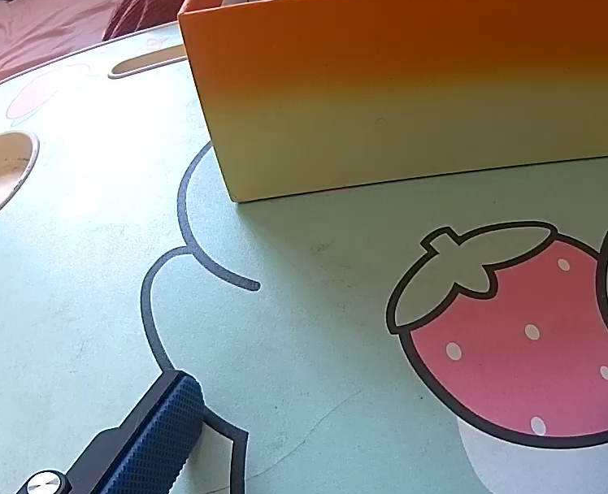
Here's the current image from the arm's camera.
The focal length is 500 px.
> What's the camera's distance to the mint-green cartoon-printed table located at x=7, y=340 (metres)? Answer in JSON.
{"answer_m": 0.145}
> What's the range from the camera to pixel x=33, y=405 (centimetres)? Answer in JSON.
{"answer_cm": 12.8}
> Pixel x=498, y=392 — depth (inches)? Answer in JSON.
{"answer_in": 4.4}
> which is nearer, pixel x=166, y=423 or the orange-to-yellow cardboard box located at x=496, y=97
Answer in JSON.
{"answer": "pixel x=166, y=423"}
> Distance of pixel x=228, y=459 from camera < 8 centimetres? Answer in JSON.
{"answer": false}
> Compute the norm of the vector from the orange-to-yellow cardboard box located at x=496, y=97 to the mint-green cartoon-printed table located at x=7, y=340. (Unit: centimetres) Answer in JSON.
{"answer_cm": 17.4}
